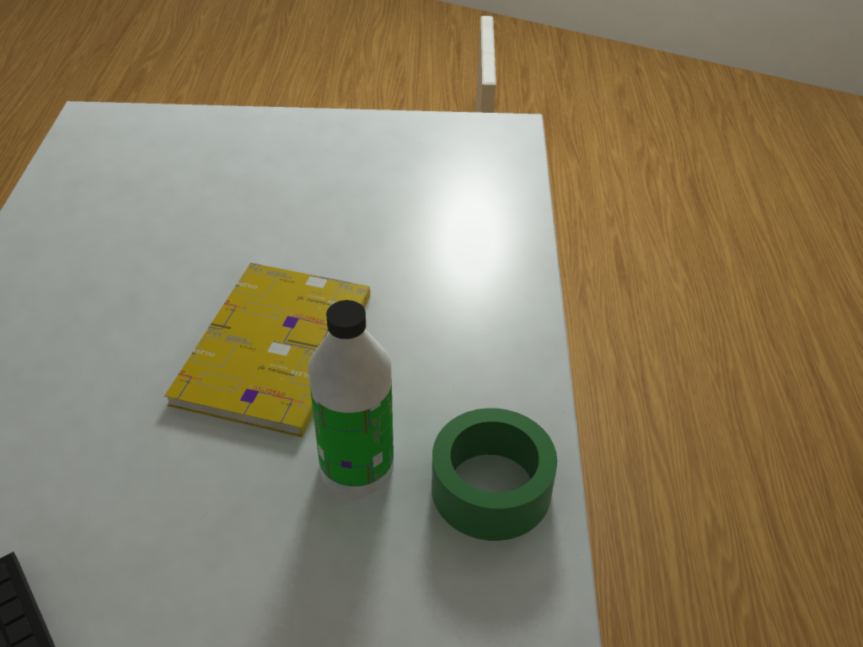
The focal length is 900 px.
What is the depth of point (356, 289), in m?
0.972
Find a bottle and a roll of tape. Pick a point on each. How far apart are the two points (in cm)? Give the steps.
Bottle: at (352, 403), depth ~ 71.1 cm
Roll of tape: at (496, 441), depth ~ 81.9 cm
Gap in the image plane ~ 12.9 cm
Depth gap = 81.9 - 71.1 = 10.8 cm
Total distance = sqrt(gap in the image plane**2 + depth gap**2) = sqrt(12.9**2 + 10.8**2) = 16.8 cm
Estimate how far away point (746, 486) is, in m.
1.612
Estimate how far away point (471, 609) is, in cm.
72.3
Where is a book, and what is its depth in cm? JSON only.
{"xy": [262, 350], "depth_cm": 90.5}
